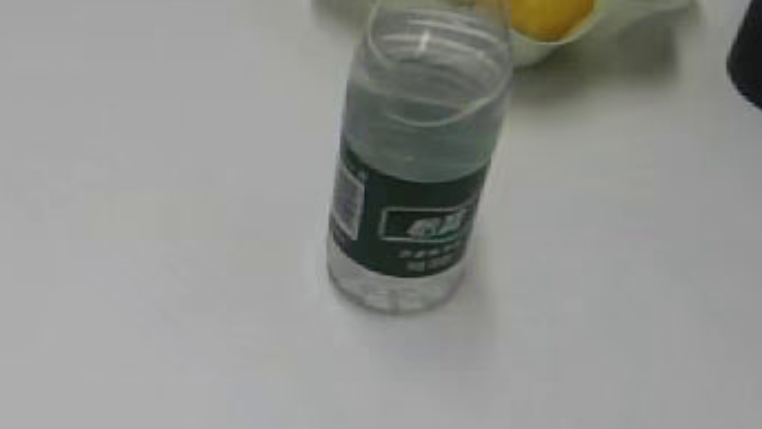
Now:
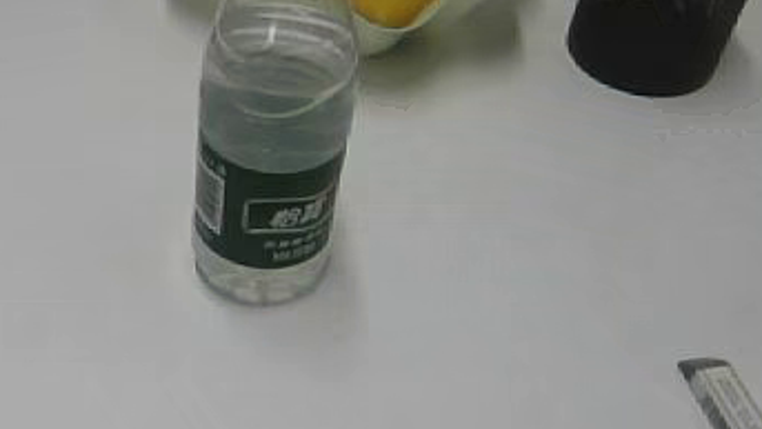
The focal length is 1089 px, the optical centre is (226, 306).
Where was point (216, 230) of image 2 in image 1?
[352, 235]
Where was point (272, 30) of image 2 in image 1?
[424, 37]
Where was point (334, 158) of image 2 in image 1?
[478, 171]
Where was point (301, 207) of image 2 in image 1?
[440, 218]
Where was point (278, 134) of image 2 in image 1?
[423, 143]
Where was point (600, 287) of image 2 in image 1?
[749, 323]
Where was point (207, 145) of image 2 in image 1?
[349, 149]
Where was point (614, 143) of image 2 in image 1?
out of view
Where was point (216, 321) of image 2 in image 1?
[342, 327]
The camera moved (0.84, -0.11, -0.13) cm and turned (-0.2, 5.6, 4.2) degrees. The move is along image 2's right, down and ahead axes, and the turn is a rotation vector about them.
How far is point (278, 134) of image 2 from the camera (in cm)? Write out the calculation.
Match in image 1: (423, 143)
Lens distortion: small
Without the rotation = (423, 143) rotated by (0.2, -5.6, -4.2) degrees = (302, 131)
Shift in x = 302 − 278 = 24 px
Pixels from centre = 302 − 226 = 76 px
Depth = (focal length × move right − pixels from centre × move ahead) / shift = (1089 × 0.84 − 76 × (-0.13)) / 24 = (914.76 − (-9.88)) / 24 = 924.64 / 24 = 38.5 cm
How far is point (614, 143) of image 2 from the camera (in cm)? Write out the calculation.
Match in image 1: out of view, so can't triangulate
Depth by eye ≈ 54.0 cm
